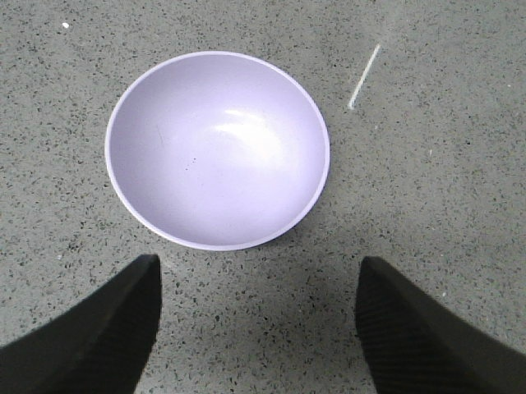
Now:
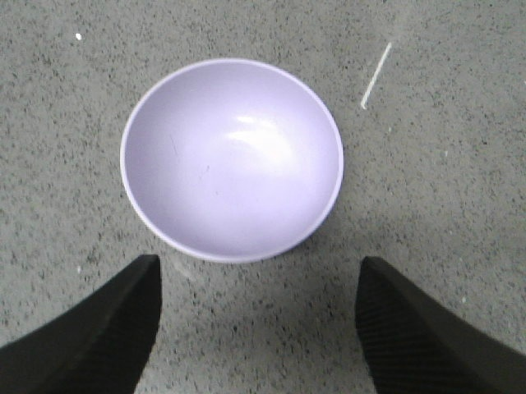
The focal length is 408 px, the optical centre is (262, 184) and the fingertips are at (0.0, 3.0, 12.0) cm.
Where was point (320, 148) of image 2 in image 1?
[307, 143]
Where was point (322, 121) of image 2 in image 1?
[310, 117]
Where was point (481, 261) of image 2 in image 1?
[461, 257]
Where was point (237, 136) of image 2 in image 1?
[224, 129]
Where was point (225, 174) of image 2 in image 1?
[212, 166]
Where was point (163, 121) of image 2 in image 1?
[150, 111]
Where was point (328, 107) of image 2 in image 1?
[316, 103]
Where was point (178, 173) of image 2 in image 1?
[164, 164]
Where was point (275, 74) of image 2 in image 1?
[265, 66]
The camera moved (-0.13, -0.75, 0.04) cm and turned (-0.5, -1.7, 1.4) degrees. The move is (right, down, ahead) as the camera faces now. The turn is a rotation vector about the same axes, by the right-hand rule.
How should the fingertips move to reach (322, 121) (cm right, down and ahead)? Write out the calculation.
In image 1: (310, 117)
Lens distortion: small
With the camera's turn undone = (310, 117) rotated by (0.5, 1.7, -1.4) degrees = (321, 112)
Shift in y = 112 - 121 = -9 px, too small to triangulate
Depth ≈ 26.4 cm
Right of the camera = (x - centre x) * depth / focal length = (322 - 262) * 26.4 / 408 = 3.9 cm
Down from the camera = (y - centre y) * depth / focal length = (121 - 184) * 26.4 / 408 = -4.1 cm
Offset = (right, down, depth) - fingertips = (3.9, -4.1, 26.4) - (0.0, 3.0, 12.0) = (3.9, -7.1, 14.4) cm
Is that point where the fingertips would close? no
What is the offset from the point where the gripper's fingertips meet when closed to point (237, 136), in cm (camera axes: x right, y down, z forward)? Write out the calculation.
In image 1: (224, 129)
Lens distortion: small
With the camera's turn undone = (224, 129) rotated by (0.5, 1.7, -1.4) degrees = (235, 126)
Shift in y = 126 - 136 = -10 px
Pixels from centre = 126 - 184 = -58 px
Depth = (focal length * move down - pixels from centre * move ahead) / shift = (408 * (-0.75) - (-58) * 0.04) / (-10) = (-306 - (-2.32)) / (-10) = -303.68 / (-10) = 30.4 cm
Right of the camera = (x - centre x) * depth / focal length = (237 - 262) * 30.4 / 408 = -1.9 cm
Down from the camera = (y - centre y) * depth / focal length = (136 - 184) * 30.4 / 408 = -3.6 cm
Offset = (right, down, depth) - fingertips = (-1.9, -3.6, 30.4) - (0.0, 3.0, 12.0) = (-1.9, -6.6, 18.4) cm
Is that point where the fingertips would close? no
